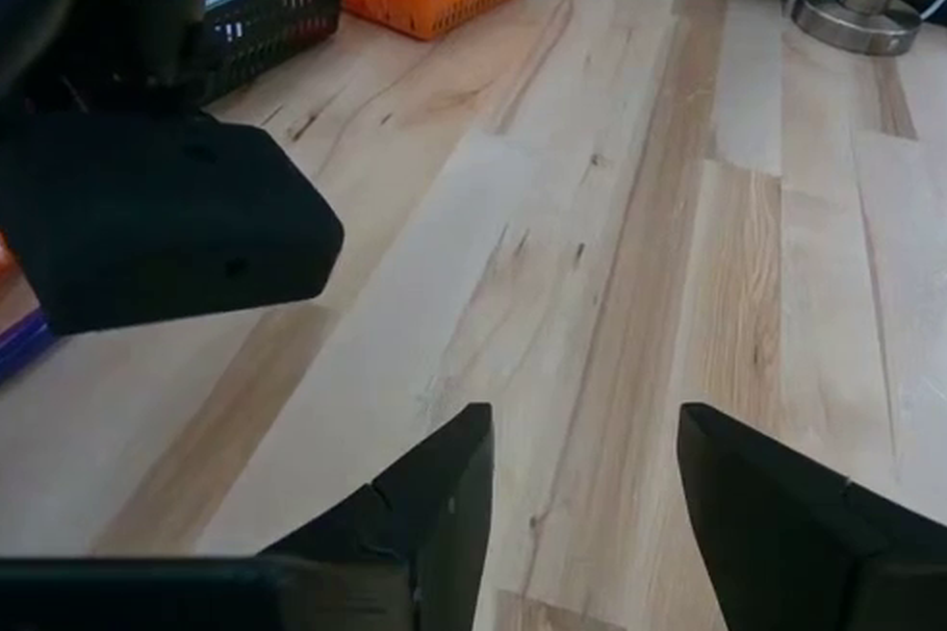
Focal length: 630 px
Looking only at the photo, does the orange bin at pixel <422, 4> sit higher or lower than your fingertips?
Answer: Higher.
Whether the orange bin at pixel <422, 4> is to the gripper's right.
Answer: No.
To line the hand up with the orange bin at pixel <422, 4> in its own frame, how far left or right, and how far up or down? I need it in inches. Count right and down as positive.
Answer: [-3.2, -4.4]
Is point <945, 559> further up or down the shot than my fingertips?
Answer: Down.
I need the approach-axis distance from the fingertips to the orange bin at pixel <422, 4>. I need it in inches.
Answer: 13.3
